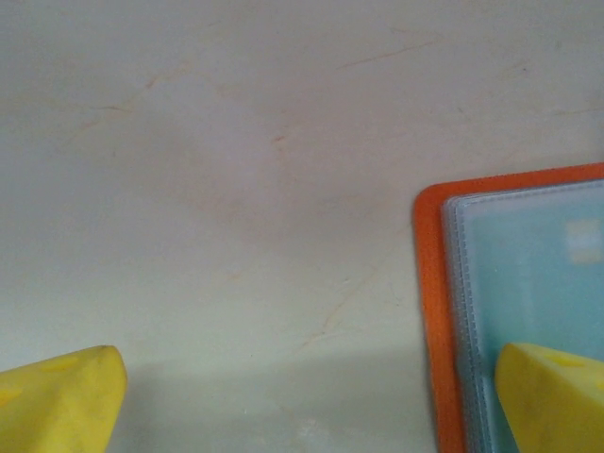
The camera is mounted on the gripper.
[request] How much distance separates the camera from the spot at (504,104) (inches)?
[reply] It's about 4.1 inches away.
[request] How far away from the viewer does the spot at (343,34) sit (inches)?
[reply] Looks like 4.2 inches.
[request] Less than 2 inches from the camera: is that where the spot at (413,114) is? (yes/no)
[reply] no
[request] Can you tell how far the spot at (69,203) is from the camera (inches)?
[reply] About 4.4 inches.
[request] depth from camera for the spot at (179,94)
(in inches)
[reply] Looks like 4.3 inches.
